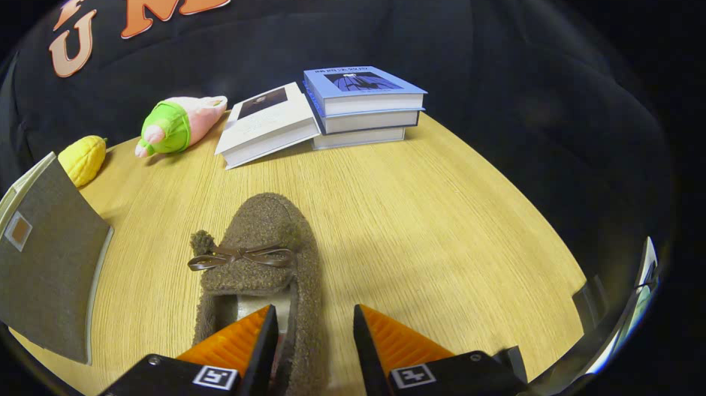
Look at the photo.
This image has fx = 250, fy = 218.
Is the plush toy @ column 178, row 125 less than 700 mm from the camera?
yes
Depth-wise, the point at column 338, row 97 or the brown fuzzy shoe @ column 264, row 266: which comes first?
the brown fuzzy shoe @ column 264, row 266
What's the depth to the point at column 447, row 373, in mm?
about 61 mm
